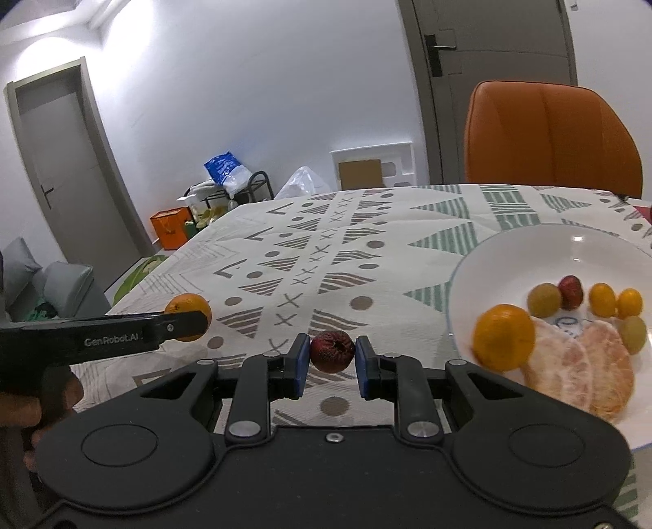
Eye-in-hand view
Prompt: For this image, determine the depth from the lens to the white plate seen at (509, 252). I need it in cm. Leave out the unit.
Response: 21.7

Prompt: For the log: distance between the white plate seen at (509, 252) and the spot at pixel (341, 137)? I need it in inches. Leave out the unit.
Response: 61.3

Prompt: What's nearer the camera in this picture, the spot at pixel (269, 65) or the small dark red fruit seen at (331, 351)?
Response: small dark red fruit seen at (331, 351)

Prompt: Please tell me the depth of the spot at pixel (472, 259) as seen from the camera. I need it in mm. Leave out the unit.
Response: 211

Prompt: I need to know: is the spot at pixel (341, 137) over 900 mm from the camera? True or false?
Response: true

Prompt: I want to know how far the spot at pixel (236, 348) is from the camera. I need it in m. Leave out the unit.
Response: 0.243

